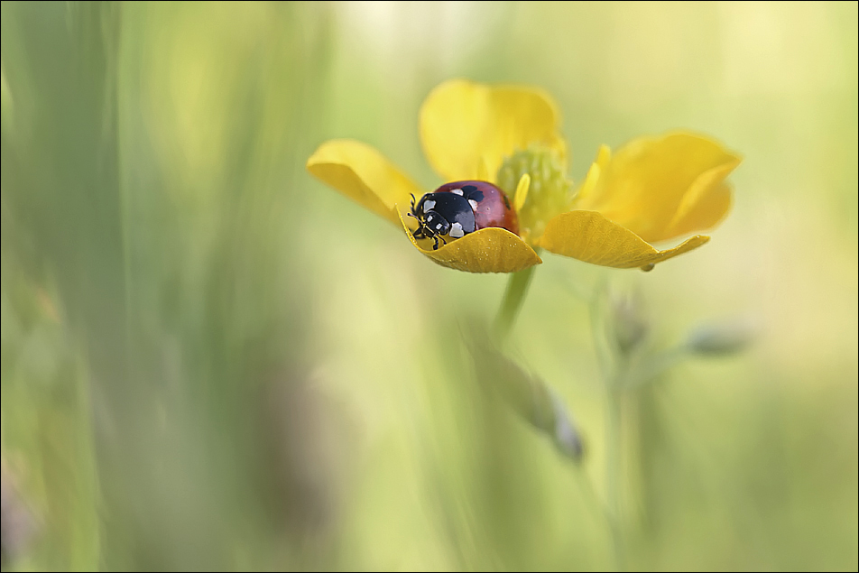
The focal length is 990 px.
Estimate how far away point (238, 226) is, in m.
0.059
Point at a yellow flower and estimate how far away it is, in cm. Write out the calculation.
Pixel: (541, 184)
Opposite edges: (314, 155), (729, 206)
Apparent span = √((729 − 314)² + (206 − 155)²) = 418 px
Real span ≈ 2.7 cm
Distance = focal length × real span ÷ apparent span = 990 × 2.7 ÷ 418 = 6.4 cm
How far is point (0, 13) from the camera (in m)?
0.057
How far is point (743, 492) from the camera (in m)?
0.079
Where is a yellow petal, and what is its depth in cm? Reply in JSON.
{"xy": [604, 242], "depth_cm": 5.2}
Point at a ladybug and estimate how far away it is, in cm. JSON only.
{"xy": [462, 211], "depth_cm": 5.6}
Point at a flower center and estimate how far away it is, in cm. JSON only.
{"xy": [540, 189], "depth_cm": 6.7}
